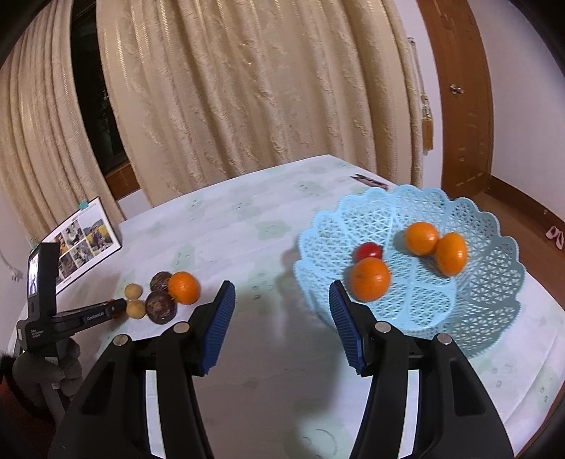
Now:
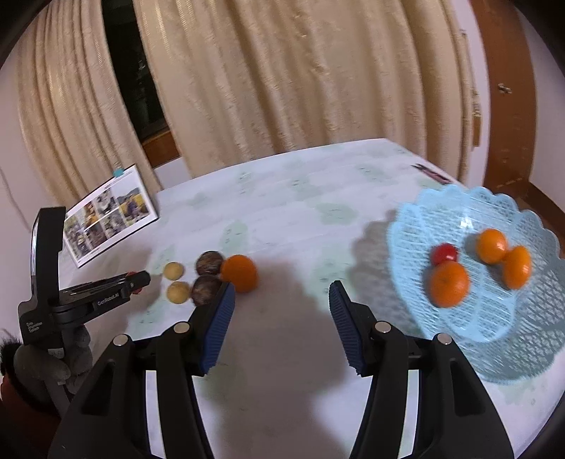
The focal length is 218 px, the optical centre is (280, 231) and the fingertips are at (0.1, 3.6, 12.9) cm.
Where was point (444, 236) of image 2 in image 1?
[370, 236]
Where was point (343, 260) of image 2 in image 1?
[273, 269]
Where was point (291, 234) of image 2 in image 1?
[230, 252]
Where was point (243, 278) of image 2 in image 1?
[185, 291]
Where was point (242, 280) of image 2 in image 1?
[184, 293]
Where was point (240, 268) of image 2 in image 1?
[182, 282]
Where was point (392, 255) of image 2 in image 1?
[304, 258]
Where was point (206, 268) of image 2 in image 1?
[158, 286]
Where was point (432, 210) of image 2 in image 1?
[354, 214]
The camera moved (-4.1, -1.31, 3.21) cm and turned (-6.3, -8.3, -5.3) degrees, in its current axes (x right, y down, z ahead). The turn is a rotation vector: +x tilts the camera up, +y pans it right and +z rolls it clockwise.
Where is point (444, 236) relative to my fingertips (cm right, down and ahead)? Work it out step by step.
Match in image 1: (370, 236)
Lens distortion: too large to triangulate
Estimated depth: about 18.7 cm
Right of the camera: about 17.8 cm
Down from the camera: about 0.5 cm
From the fingertips = (right, down, depth) - fingertips = (17.8, 0.5, 18.7) - (0.1, 3.6, 12.9) = (17.7, -3.1, 5.8) cm
Between the fingers? no
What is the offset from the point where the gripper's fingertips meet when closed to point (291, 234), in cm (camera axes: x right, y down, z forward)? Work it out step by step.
Match in image 1: (230, 252)
Lens distortion: small
Without the rotation = (230, 252) rotated by (6.3, 8.3, 5.3) degrees = (262, 225)
Disparity in x = 262 - 291 = -29 px
Pixels from centre = 262 - 280 = -18 px
Depth = (focal length * move right - pixels from centre * move ahead) / disparity = (218 * (-4.1) - (-18) * 3.21) / (-29) = (-893.8 - (-57.78)) / (-29) = -836.02 / (-29) = 28.8 cm
Right of the camera = (x - centre x) * depth / focal length = (291 - 280) * 28.8 / 218 = 1.5 cm
Down from the camera = (y - centre y) * depth / focal length = (234 - 231) * 28.8 / 218 = 0.4 cm
From the fingertips = (right, down, depth) - fingertips = (1.5, 0.4, 28.8) - (0.1, 3.6, 12.9) = (1.4, -3.2, 15.9) cm
Between the fingers? no
